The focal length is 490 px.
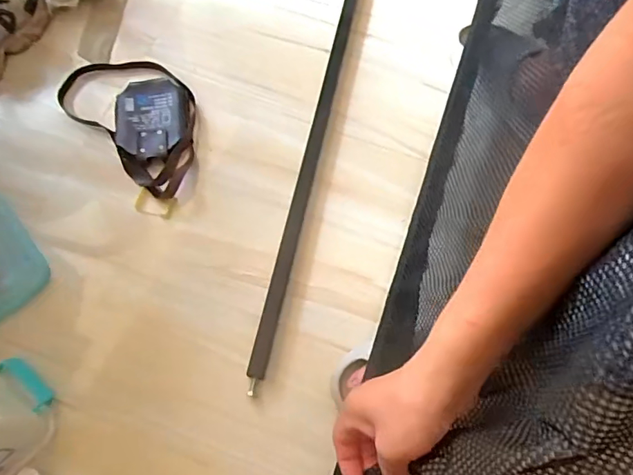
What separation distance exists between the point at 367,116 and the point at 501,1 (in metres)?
0.230

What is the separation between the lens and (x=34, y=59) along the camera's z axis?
761 mm

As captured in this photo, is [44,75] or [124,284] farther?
[44,75]

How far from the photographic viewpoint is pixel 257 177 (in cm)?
68.1

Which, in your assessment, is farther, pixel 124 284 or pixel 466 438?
pixel 124 284

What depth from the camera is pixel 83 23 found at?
0.779 meters

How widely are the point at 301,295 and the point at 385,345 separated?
148 mm

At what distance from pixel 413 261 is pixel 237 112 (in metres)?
0.356

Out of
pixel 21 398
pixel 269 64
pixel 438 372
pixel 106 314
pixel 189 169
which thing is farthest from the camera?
pixel 269 64

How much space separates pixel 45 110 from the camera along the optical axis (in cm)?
71.7

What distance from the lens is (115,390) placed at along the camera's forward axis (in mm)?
553

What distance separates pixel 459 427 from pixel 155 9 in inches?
30.37

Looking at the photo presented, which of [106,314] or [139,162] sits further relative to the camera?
[139,162]

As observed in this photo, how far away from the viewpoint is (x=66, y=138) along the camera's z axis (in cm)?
70.5

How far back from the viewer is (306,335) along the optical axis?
59.3 cm

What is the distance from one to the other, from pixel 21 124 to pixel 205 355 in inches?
17.49

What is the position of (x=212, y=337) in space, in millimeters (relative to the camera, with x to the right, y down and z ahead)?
(-126, 122, 590)

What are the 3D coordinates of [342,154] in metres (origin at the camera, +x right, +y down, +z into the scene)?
(0.037, -0.118, 0.691)

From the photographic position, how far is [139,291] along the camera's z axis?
608 mm

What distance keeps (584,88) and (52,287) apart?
60.4cm

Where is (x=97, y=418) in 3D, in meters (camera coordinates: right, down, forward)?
(-0.244, 0.201, 0.539)

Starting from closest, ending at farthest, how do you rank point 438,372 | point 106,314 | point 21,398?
1. point 438,372
2. point 21,398
3. point 106,314

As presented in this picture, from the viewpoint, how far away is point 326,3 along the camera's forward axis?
81.0cm
